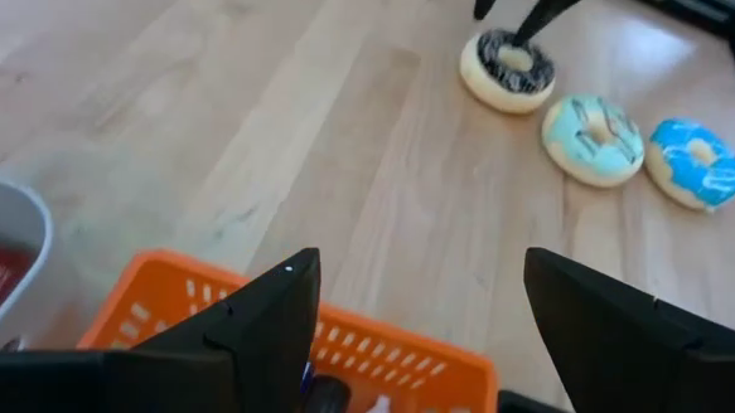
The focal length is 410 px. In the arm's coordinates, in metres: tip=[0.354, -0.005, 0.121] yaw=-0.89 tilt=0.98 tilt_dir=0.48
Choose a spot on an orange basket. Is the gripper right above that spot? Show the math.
Orange basket: pixel (396, 364)
Where the gripper would land: (354, 337)
Error right in the image ≈ 0.024 m
Error up in the image ≈ -0.005 m
Image right, in the arm's axes = (cos(yaw), sin(yaw)) = (cos(-0.89), sin(-0.89)) = (0.629, -0.777)
Image up, in the arm's axes = (-sin(yaw), cos(yaw)) = (0.777, 0.629)
Move = error right × image right + error up × image up = 0.024 × (0.629, -0.777) + (-0.005) × (0.777, 0.629) = (0.011, -0.022) m
New position = tip + move = (0.354, -0.005) + (0.011, -0.022) = (0.365, -0.027) m
Distance to move = √(0.011² + (-0.022)²) = 0.025 m
Lined up (within 0.02 m)? 0.025 ≥ 0.02, so no
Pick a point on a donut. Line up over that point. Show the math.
Donut: pixel (591, 137)
Where the gripper would land: (354, 337)
Error right in the image ≈ 0.180 m
Error up in the image ≈ 0.164 m
Image right, in the arm's axes = (cos(yaw), sin(yaw)) = (cos(-0.89), sin(-0.89)) = (0.629, -0.777)
Image up, in the arm's axes = (-sin(yaw), cos(yaw)) = (0.777, 0.629)
Move = error right × image right + error up × image up = 0.180 × (0.629, -0.777) + 0.164 × (0.777, 0.629) = (0.241, -0.037) m
New position = tip + move = (0.354, -0.005) + (0.241, -0.037) = (0.595, -0.042) m
Distance to move = √(0.241² + (-0.037)²) = 0.244 m
Lined up already (within 0.02 m)? 0.244 ≥ 0.02, so no
